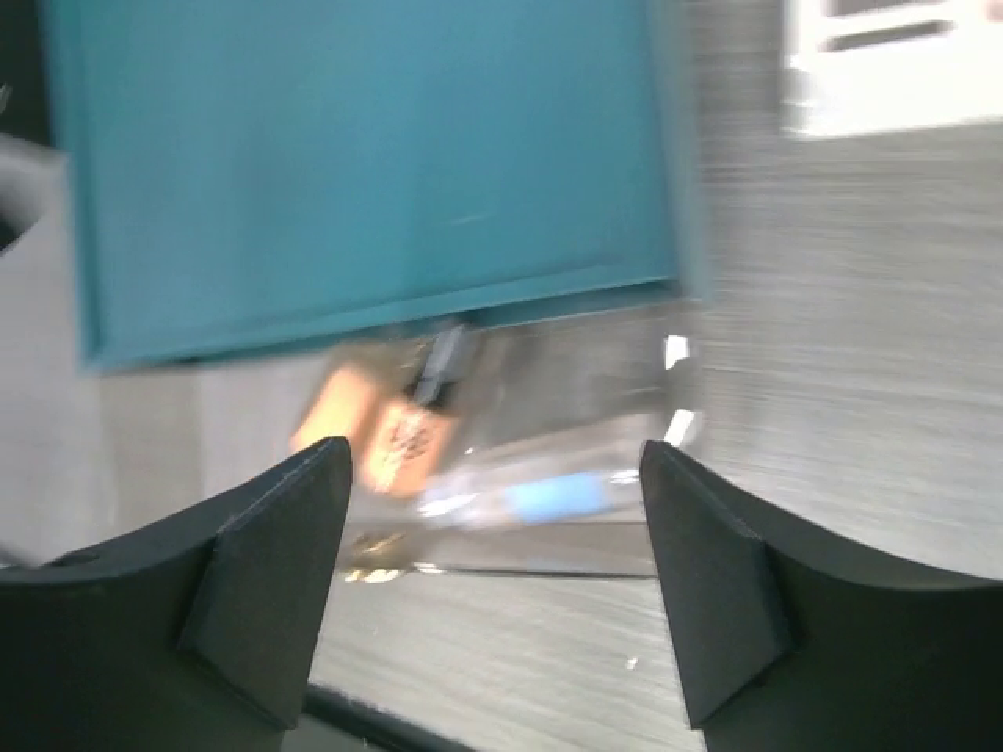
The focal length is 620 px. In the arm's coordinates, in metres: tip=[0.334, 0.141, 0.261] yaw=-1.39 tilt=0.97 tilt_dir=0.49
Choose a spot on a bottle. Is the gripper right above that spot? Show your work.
Bottle: at (416, 426)
Where the gripper would land: (618, 425)
Offset right in the picture ≈ -0.099 m
Offset up in the picture ≈ -0.002 m
Picture right, in the arm's axes = (cos(yaw), sin(yaw)) = (cos(-1.39), sin(-1.39)) = (0.180, -0.984)
Picture up, in the arm's axes = (-sin(yaw), cos(yaw)) = (0.984, 0.180)
Move = offset right × picture right + offset up × picture up = -0.099 × (0.180, -0.984) + (-0.002) × (0.984, 0.180) = (-0.020, 0.097) m
Goal = tip + move = (0.334, 0.141) + (-0.020, 0.097) = (0.314, 0.238) m
Length of the move = √((-0.020)² + 0.097²) = 0.099 m
Lined up (within 0.02 m)? 0.099 ≥ 0.02, so no
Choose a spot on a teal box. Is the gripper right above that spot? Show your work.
Teal box: at (301, 173)
Where the gripper would land: (618, 425)
Offset right in the picture ≈ -0.134 m
Offset up in the picture ≈ 0.114 m
Picture right, in the arm's axes = (cos(yaw), sin(yaw)) = (cos(-1.39), sin(-1.39)) = (0.180, -0.984)
Picture up, in the arm's axes = (-sin(yaw), cos(yaw)) = (0.984, 0.180)
Move = offset right × picture right + offset up × picture up = -0.134 × (0.180, -0.984) + 0.114 × (0.984, 0.180) = (0.088, 0.152) m
Goal = tip + move = (0.334, 0.141) + (0.088, 0.152) = (0.422, 0.293) m
Length of the move = √(0.088² + 0.152²) = 0.176 m
Lined up (within 0.02 m)? 0.176 ≥ 0.02, so no
